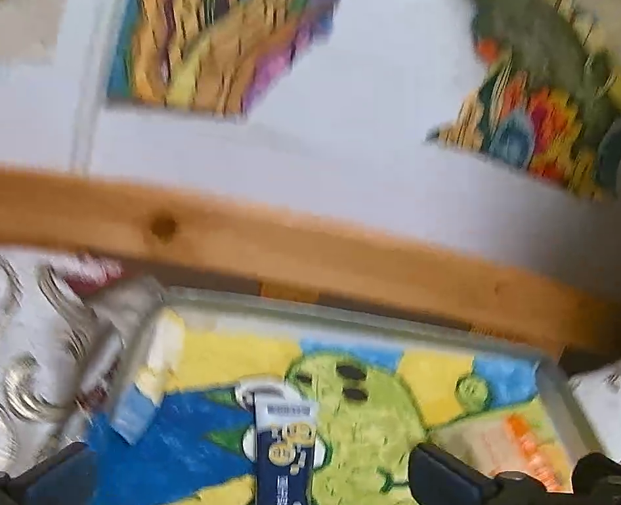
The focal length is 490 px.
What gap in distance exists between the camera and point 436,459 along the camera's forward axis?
120 millimetres

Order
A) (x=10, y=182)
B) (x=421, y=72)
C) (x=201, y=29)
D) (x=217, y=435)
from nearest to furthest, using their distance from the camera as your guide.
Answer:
(x=217, y=435) → (x=10, y=182) → (x=201, y=29) → (x=421, y=72)

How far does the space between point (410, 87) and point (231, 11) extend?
17.3 cm

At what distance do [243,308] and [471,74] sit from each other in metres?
0.306

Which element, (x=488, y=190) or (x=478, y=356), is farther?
(x=488, y=190)

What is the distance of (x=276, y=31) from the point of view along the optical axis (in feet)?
1.325

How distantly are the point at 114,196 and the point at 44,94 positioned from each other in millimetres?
140

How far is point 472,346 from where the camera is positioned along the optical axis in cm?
41.9

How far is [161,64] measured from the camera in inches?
15.62

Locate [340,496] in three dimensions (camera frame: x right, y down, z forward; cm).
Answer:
(2.1, 14.9, 27.7)

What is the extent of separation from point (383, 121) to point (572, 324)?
0.878 ft

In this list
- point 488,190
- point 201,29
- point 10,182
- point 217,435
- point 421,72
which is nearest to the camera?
point 217,435

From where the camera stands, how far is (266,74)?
0.414m

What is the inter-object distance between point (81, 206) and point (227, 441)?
0.211 meters

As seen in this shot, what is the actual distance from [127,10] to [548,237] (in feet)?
1.534

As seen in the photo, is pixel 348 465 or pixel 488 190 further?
pixel 488 190

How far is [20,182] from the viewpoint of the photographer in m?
0.342

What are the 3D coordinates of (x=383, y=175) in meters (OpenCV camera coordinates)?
(0.068, -0.073, 0.451)

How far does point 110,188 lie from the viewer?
1.168ft

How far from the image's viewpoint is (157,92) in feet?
1.324

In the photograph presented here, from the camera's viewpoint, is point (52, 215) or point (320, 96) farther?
point (320, 96)

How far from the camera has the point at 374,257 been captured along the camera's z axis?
1.301ft

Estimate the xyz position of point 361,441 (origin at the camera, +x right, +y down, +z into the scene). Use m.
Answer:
(0.037, 0.129, 0.322)
